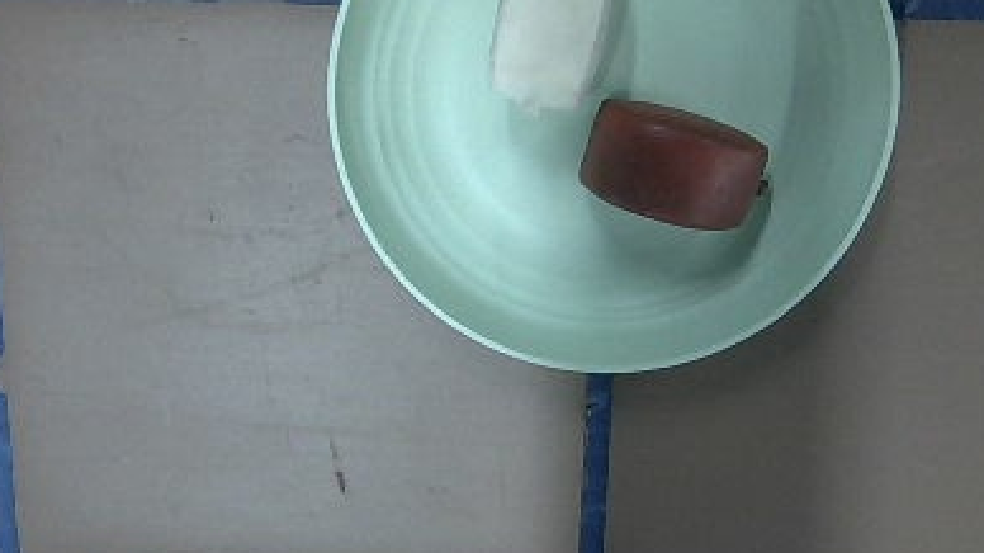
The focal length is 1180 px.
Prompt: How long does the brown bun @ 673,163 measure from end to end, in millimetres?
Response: 63

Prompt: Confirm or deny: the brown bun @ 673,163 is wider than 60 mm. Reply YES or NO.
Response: NO

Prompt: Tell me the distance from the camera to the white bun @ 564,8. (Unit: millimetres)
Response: 391

